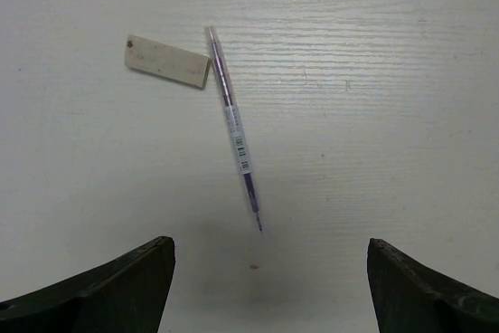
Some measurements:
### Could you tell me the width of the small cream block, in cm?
About 1.9 cm.

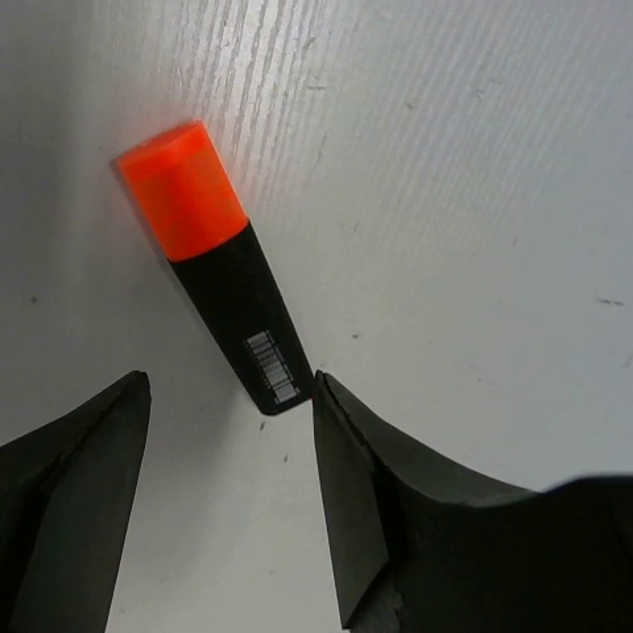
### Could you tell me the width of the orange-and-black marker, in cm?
About 2.6 cm.

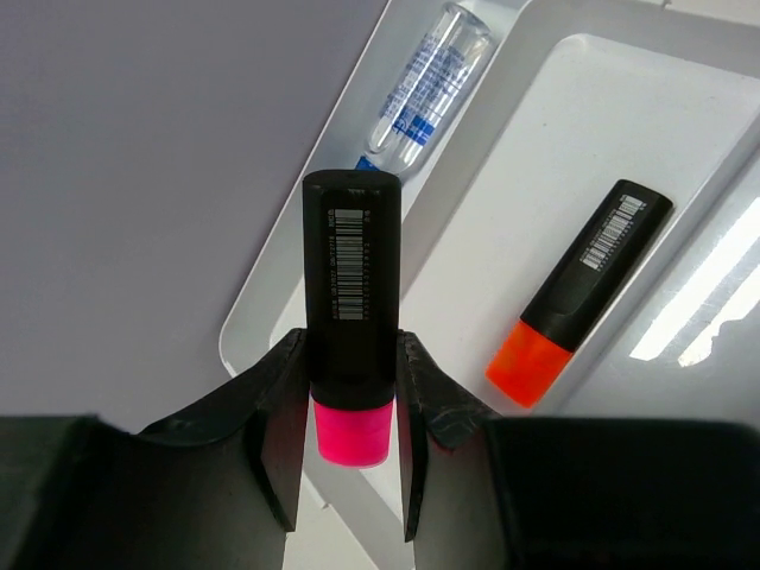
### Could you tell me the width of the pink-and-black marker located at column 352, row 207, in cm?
About 2.4 cm.

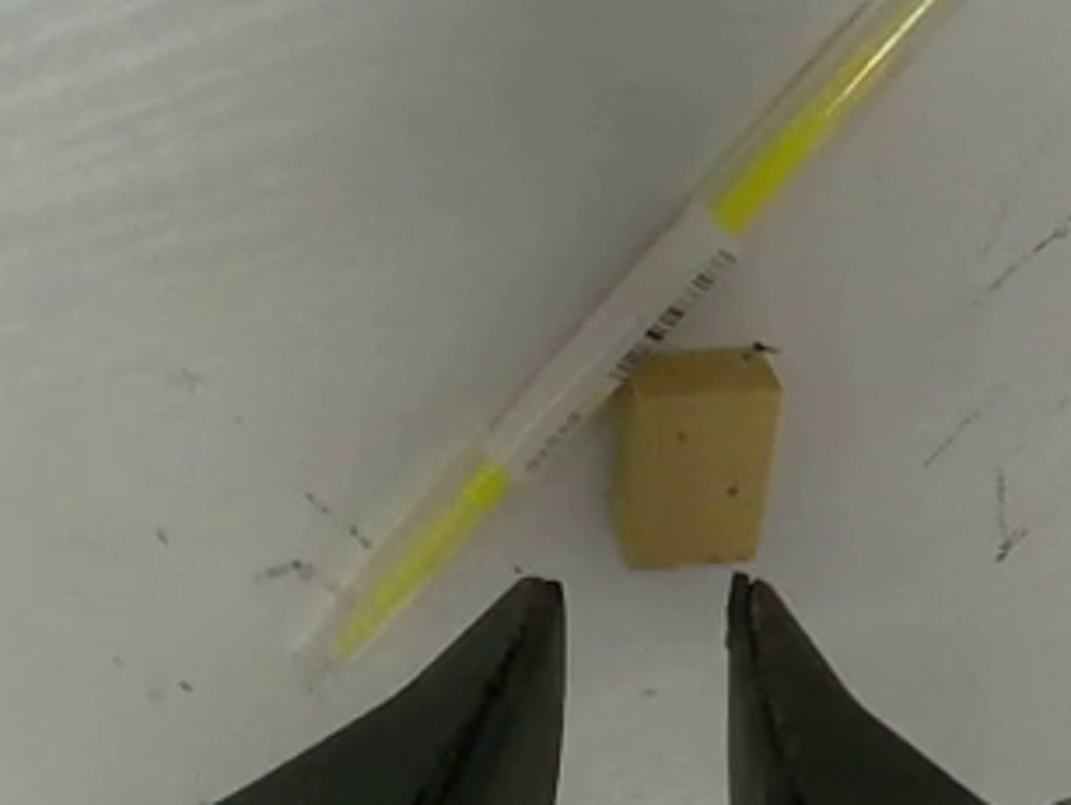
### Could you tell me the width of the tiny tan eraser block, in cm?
About 2.3 cm.

